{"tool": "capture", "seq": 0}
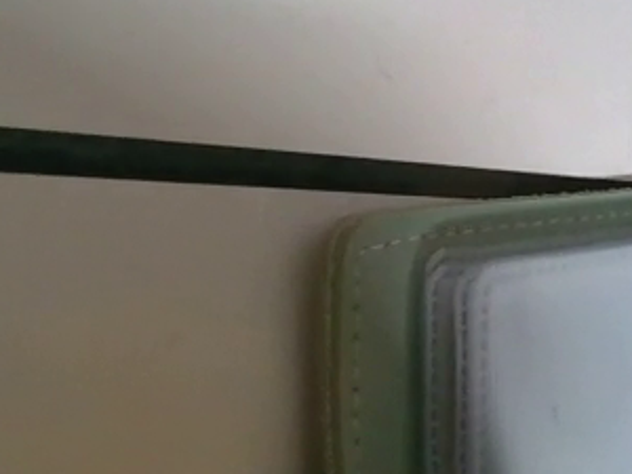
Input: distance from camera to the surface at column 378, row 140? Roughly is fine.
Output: about 9 centimeters
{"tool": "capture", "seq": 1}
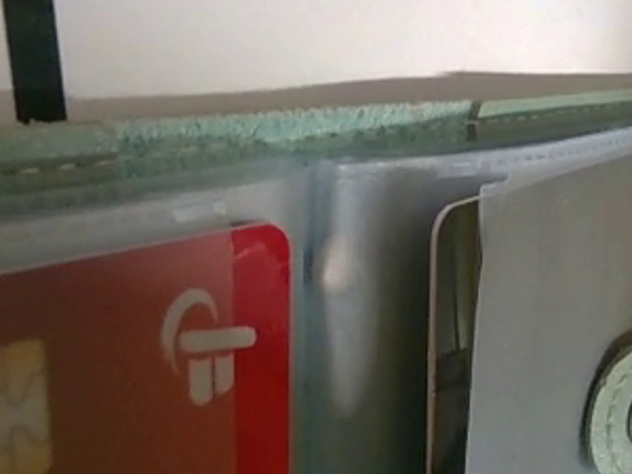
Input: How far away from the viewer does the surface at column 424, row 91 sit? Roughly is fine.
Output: about 10 centimeters
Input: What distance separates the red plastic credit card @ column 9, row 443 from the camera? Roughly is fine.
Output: about 6 centimeters
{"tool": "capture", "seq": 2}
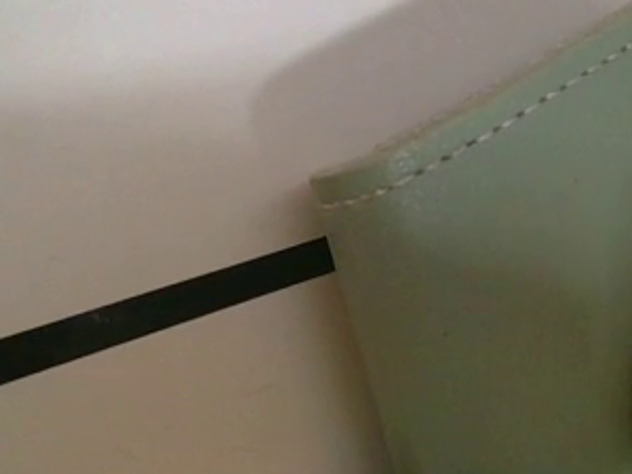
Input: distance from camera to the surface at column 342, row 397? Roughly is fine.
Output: about 9 centimeters
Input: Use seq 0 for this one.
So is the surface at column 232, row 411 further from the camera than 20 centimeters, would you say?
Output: no
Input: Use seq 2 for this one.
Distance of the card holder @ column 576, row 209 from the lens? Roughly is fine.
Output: about 9 centimeters
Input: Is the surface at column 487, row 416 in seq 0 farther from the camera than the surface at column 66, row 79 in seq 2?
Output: yes
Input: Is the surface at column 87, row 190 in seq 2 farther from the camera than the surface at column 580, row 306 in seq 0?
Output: no
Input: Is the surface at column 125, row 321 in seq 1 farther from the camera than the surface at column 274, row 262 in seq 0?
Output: no
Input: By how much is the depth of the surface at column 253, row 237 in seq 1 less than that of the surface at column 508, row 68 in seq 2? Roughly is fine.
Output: 3 centimeters
